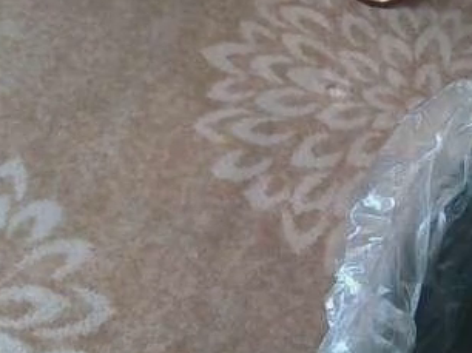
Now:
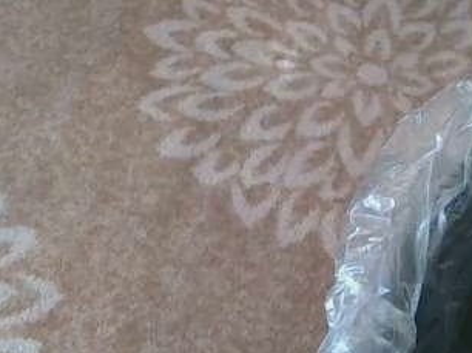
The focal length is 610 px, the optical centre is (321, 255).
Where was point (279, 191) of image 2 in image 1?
[329, 219]
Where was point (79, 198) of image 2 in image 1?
[134, 214]
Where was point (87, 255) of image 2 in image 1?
[139, 271]
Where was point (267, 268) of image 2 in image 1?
[314, 296]
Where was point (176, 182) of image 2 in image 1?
[228, 204]
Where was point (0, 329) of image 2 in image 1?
[53, 339]
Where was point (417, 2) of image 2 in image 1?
[468, 38]
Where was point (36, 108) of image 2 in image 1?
[95, 123]
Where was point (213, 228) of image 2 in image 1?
[263, 253]
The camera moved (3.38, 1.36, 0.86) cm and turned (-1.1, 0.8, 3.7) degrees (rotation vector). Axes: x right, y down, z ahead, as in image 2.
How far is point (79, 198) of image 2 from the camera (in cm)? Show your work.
In image 1: (134, 214)
Lens distortion: small
Without the rotation = (134, 214) rotated by (1.1, -0.8, -3.7) degrees = (122, 215)
Parallax in x = 122 - 79 = 43 px
Pixels from centre = 122 - 321 = -199 px
Depth = (focal length * move right - pixels from centre * move ahead) / parallax = (610 * 3.38 - (-199) * 0.86) / 43 = (2061.8 - (-171.14)) / 43 = 2232.94 / 43 = 51.9 cm
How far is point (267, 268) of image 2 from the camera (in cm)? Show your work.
In image 1: (314, 296)
Lens distortion: small
Without the rotation = (314, 296) rotated by (1.1, -0.8, -3.7) degrees = (308, 285)
Parallax in x = 308 - 267 = 41 px
Pixels from centre = 308 - 321 = -13 px
Depth = (focal length * move right - pixels from centre * move ahead) / parallax = (610 * 3.38 - (-13) * 0.86) / 41 = (2061.8 - (-11.18)) / 41 = 2072.98 / 41 = 50.6 cm
